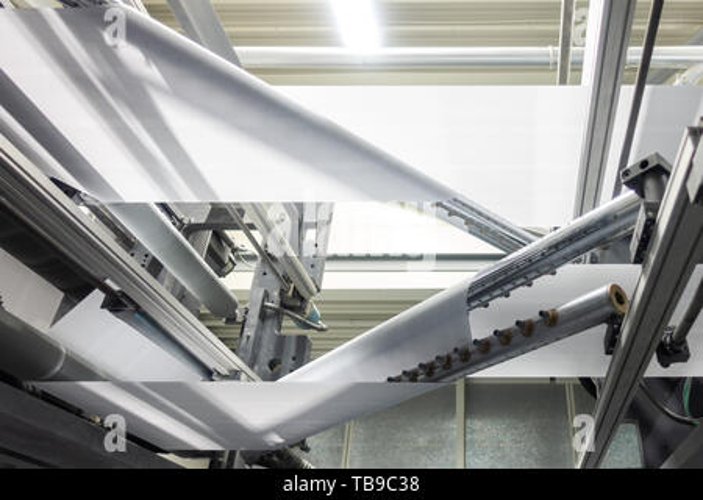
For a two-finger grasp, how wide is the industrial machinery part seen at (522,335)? ~0.09 meters
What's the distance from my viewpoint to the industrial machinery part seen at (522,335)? ~1.92 meters
